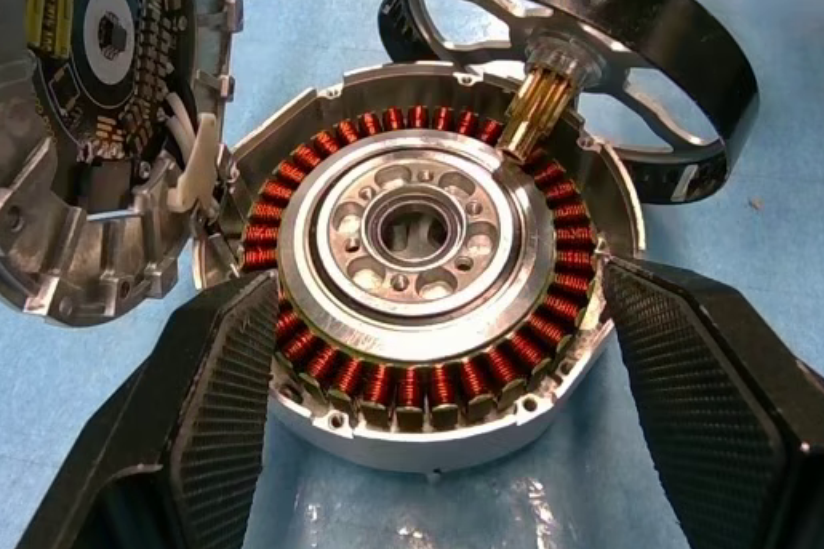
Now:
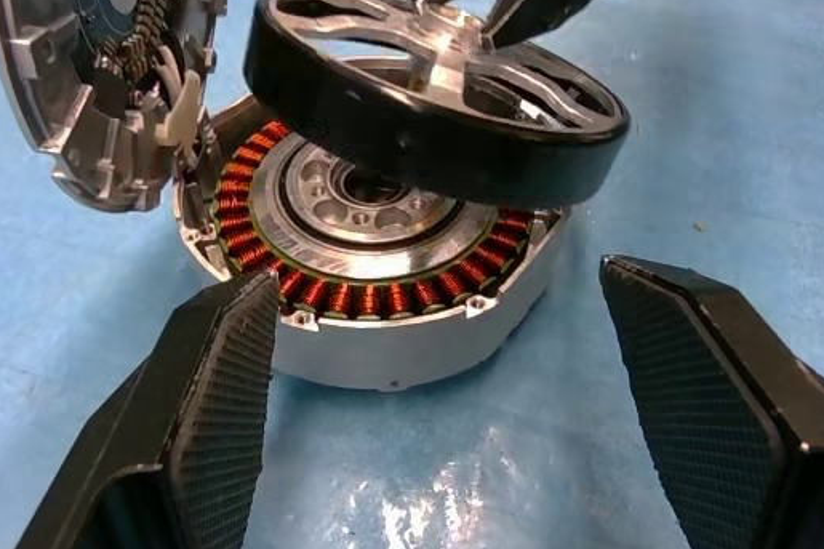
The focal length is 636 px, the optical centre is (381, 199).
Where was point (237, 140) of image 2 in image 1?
[264, 169]
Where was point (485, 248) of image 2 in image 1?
[540, 318]
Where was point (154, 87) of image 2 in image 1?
[162, 148]
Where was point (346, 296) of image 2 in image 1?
[383, 384]
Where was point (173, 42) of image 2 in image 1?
[181, 86]
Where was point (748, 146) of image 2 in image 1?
out of view
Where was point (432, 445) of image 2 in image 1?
[477, 520]
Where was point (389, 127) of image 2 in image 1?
moved
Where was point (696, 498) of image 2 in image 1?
on the gripper
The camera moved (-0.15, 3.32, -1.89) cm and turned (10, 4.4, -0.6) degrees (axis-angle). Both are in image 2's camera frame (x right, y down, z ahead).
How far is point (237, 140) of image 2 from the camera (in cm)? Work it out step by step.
Same point in image 1: (264, 169)
Lens distortion: small
With the camera's turn undone = (264, 169) rotated by (-10, -4.4, 0.6) degrees = (211, 279)
Shift in y = 279 - 140 = 139 px
Pixels from centre = 279 - 199 = 80 px
Depth = (focal length * move down - pixels from centre * move ahead) / shift = (636 * 3.32 - 80 * (-1.89)) / 139 = (2111.52 - (-151.2)) / 139 = 2262.72 / 139 = 16.3 cm
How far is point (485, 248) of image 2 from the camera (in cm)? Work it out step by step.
Same point in image 1: (540, 318)
Lens distortion: small
With the camera's turn undone = (540, 318) rotated by (-10, -4.4, 0.6) degrees = (494, 437)
Shift in y = 437 - 248 = 189 px
Pixels from centre = 437 - 199 = 238 px
Depth = (focal length * move down - pixels from centre * move ahead) / shift = (636 * 3.32 - 238 * (-1.89)) / 189 = (2111.52 - (-449.82)) / 189 = 2561.34 / 189 = 13.6 cm
